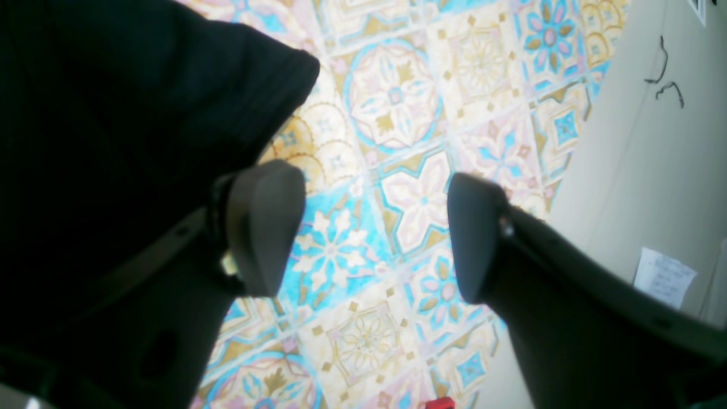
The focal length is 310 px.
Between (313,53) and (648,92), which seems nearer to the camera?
(313,53)

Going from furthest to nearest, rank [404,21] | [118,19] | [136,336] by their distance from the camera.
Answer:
[404,21]
[118,19]
[136,336]

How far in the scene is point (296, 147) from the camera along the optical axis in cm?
22.1

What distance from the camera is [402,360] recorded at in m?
0.278

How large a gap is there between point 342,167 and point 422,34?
12.4 centimetres

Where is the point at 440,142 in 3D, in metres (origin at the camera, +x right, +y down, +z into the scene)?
(0.065, -0.053, 0.264)

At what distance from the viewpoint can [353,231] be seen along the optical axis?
245 mm

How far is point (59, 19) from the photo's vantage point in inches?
6.43

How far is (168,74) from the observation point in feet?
0.591

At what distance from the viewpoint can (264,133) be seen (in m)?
0.205

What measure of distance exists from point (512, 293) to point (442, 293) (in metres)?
0.217

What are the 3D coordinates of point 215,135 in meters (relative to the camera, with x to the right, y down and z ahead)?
(-0.092, -0.043, 0.194)

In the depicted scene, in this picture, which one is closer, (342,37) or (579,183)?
(342,37)

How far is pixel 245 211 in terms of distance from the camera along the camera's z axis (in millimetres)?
84

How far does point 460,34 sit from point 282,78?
15.6cm

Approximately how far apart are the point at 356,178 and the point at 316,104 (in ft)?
0.201

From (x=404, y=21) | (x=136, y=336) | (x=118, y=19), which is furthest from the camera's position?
(x=404, y=21)

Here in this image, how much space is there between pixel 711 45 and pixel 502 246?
59.8cm

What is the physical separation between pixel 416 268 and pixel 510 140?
0.151 meters

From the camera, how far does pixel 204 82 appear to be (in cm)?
18.5

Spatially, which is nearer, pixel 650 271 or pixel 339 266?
pixel 339 266

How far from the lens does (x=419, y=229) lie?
0.878 feet

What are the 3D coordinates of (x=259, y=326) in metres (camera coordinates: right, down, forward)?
(-0.077, 0.090, 0.229)
